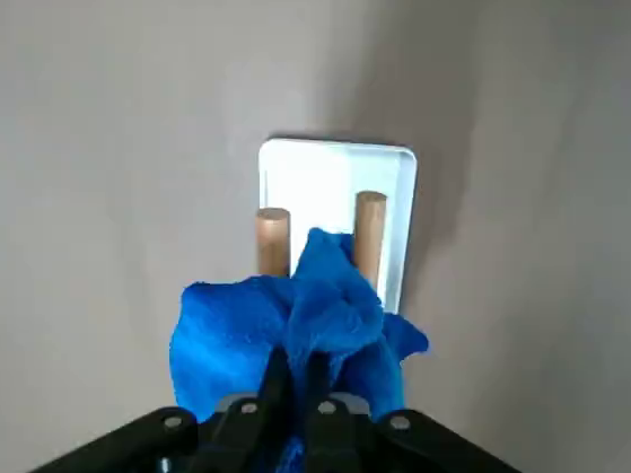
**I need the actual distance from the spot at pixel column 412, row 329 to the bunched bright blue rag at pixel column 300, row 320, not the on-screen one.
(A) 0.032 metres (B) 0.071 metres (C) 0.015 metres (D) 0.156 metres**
B

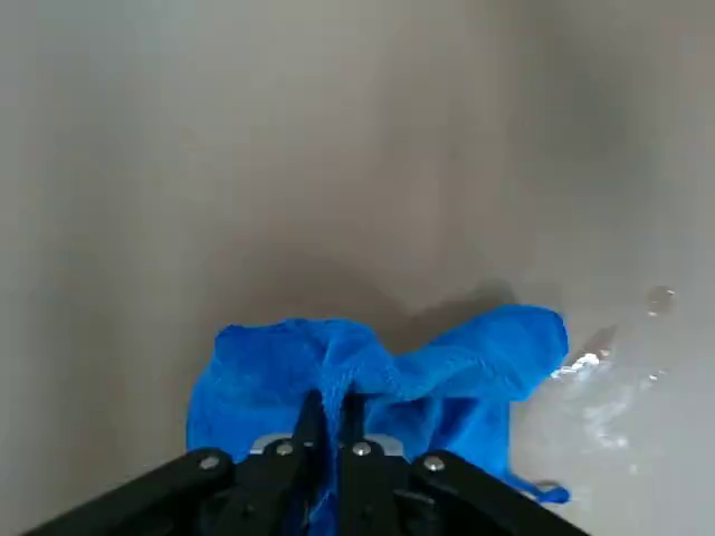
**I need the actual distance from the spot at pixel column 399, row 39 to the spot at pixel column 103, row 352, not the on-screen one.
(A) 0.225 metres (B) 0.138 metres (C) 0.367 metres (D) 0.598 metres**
A

